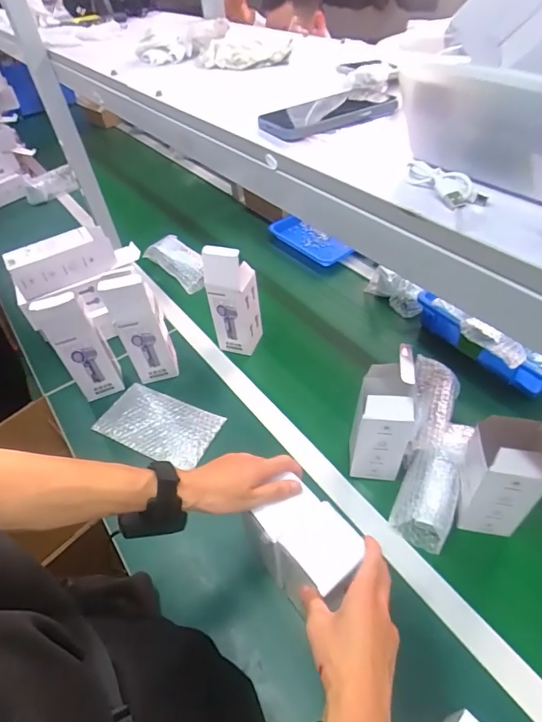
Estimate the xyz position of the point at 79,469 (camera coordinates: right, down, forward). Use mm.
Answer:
(-180, 102, 405)

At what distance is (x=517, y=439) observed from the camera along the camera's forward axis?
0.500 metres

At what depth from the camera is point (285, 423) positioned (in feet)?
2.491

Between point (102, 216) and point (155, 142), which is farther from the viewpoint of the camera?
point (155, 142)

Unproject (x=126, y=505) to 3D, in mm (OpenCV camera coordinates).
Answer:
(-140, 140, 417)

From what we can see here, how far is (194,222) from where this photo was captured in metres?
1.385

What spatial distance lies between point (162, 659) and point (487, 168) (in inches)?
20.28

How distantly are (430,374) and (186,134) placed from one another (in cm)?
53.2

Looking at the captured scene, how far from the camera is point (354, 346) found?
2.915 feet

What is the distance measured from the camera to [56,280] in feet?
2.746

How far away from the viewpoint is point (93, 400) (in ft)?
2.748

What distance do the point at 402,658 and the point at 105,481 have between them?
42.3 centimetres

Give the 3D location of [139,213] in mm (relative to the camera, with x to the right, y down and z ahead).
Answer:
(-466, -523, 1531)

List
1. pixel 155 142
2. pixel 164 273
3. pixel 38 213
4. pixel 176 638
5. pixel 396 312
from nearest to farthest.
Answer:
pixel 176 638
pixel 396 312
pixel 164 273
pixel 38 213
pixel 155 142

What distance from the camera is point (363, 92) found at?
1.739 ft

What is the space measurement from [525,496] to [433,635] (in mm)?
206

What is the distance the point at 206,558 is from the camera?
2.185 feet

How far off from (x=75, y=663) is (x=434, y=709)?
0.414 metres

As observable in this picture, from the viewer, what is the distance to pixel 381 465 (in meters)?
0.656

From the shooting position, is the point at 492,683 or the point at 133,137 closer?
the point at 492,683

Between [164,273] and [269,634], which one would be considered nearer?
[269,634]

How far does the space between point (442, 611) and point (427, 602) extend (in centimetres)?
2.0

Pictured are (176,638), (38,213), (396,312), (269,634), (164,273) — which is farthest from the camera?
(38,213)
